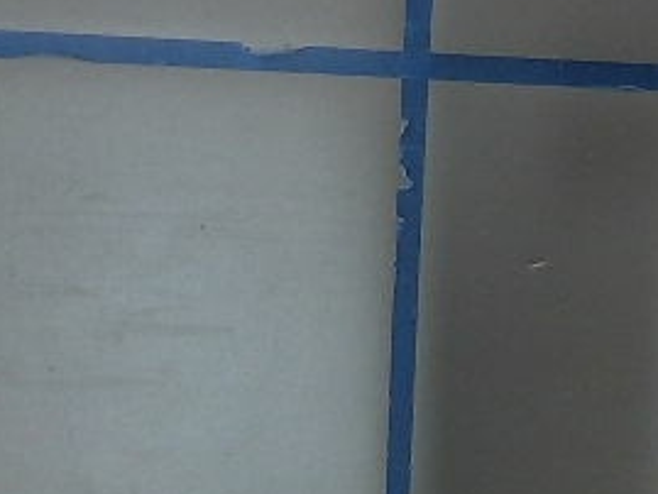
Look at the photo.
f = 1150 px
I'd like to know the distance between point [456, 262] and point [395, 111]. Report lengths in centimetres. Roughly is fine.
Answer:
Going straight from point [456, 262] to point [395, 111] covers 6 cm.
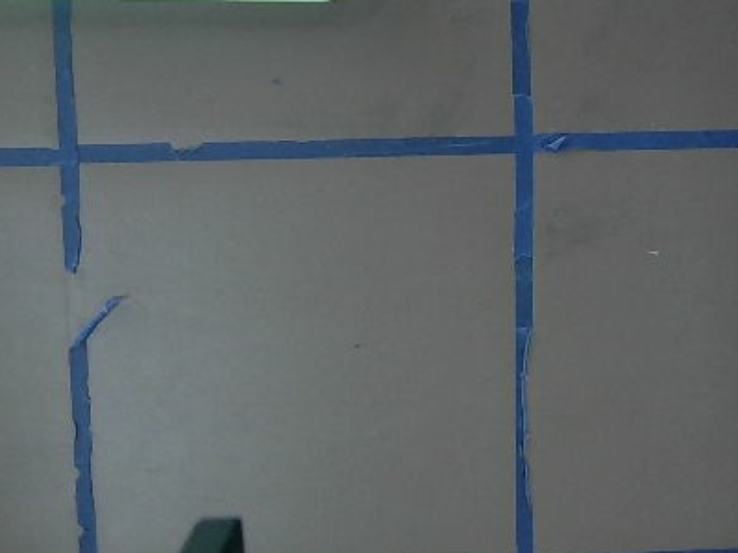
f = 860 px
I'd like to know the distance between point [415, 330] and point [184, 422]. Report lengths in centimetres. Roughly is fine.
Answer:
Going straight from point [415, 330] to point [184, 422] covers 14 cm.
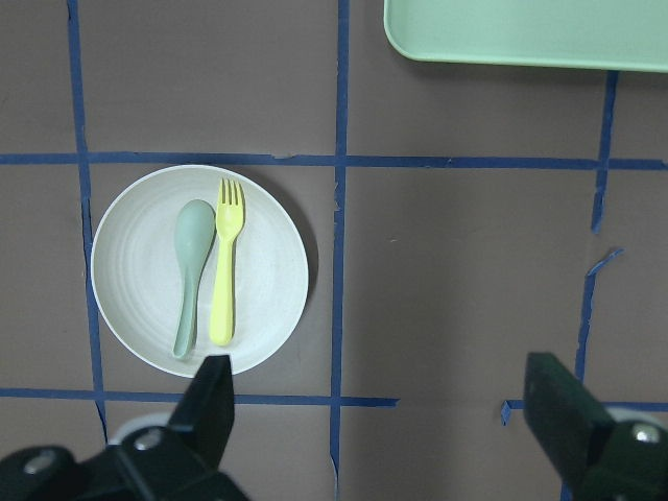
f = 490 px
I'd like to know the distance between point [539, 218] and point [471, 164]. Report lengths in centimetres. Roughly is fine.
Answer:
Going straight from point [539, 218] to point [471, 164] covers 8 cm.
